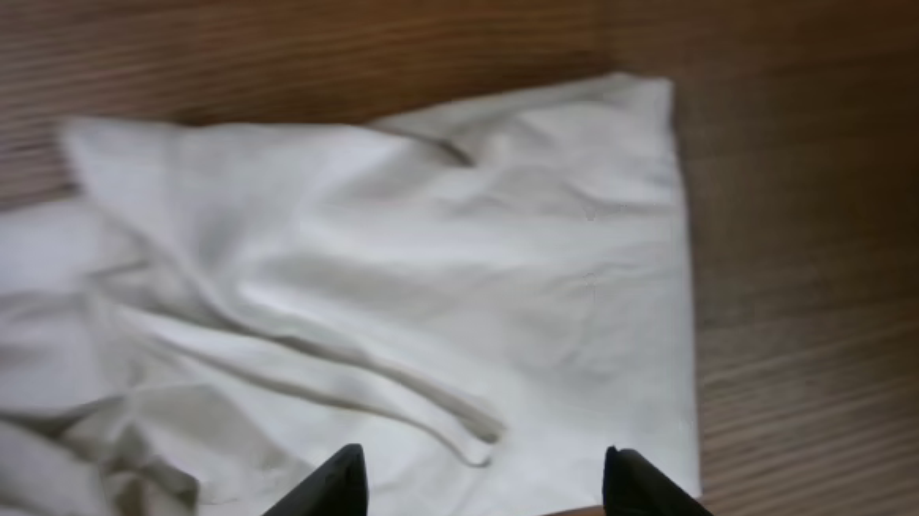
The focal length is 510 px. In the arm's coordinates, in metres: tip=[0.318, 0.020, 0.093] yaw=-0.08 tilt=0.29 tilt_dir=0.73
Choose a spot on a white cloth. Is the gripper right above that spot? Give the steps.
White cloth: pixel (395, 284)
Spot straight below the gripper: (451, 342)
Error right in the picture ≈ -0.018 m
Error up in the picture ≈ 0.020 m
Picture right, in the arm's axes = (cos(yaw), sin(yaw)) = (cos(-0.08), sin(-0.08)) = (0.997, -0.080)
Picture up, in the arm's axes = (-sin(yaw), cos(yaw)) = (0.080, 0.997)
Move = error right × picture right + error up × picture up = -0.018 × (0.997, -0.080) + 0.020 × (0.080, 0.997) = (-0.016, 0.021) m
Target = tip + move = (0.318, 0.020) + (-0.016, 0.021) = (0.302, 0.041) m
Distance to move = √((-0.016)² + 0.021²) = 0.026 m
Lined up (within 0.02 m)? 0.026 ≥ 0.02, so no
